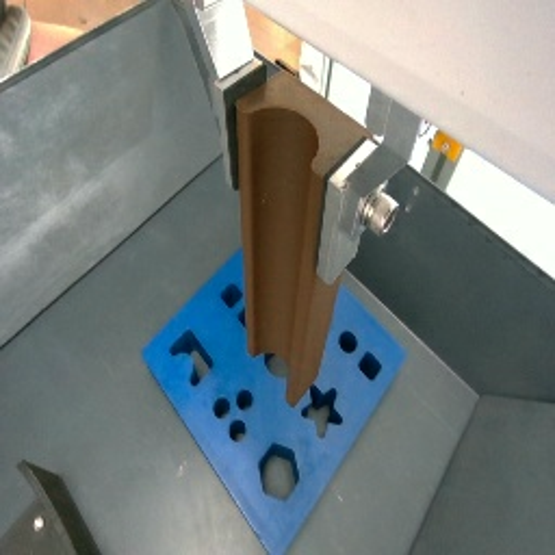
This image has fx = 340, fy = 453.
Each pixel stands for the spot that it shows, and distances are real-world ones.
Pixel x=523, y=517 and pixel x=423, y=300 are 0.20 m apart.
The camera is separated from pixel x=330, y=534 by 0.37 m.
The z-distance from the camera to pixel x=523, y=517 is 0.33 m.
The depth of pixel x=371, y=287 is 0.50 m.
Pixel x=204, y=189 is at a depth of 0.58 m.
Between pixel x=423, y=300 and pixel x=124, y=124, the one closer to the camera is pixel x=423, y=300.
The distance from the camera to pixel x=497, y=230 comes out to 0.43 m.
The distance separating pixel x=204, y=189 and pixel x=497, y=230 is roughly 0.43 m.
